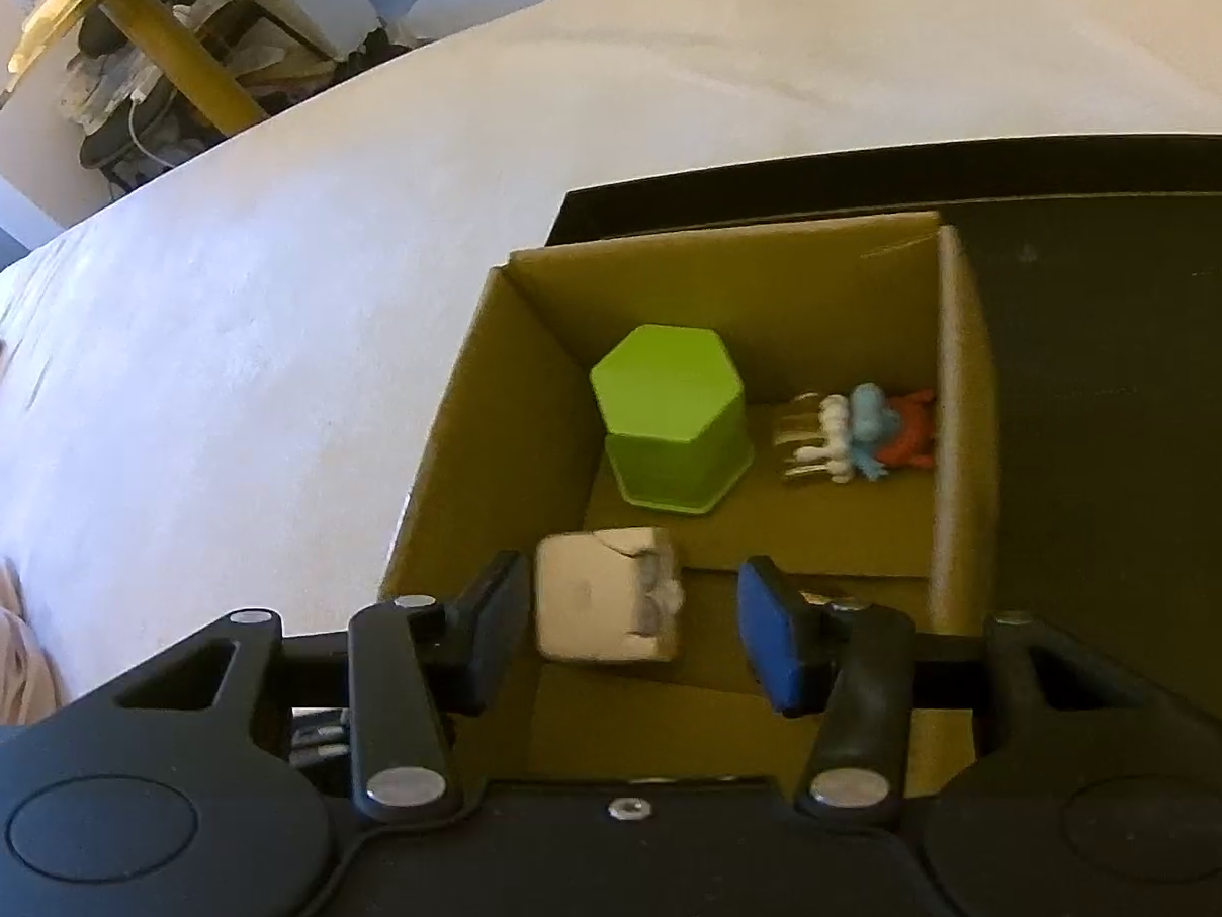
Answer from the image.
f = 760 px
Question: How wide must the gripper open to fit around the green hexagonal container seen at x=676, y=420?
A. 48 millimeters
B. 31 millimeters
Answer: A

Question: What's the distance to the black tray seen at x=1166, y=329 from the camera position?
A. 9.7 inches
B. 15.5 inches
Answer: A

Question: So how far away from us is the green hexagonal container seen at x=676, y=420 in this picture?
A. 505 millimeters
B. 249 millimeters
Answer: B

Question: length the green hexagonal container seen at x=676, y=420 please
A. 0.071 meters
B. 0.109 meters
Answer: A

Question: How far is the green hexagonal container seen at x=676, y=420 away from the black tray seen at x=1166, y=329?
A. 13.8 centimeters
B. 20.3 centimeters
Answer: B

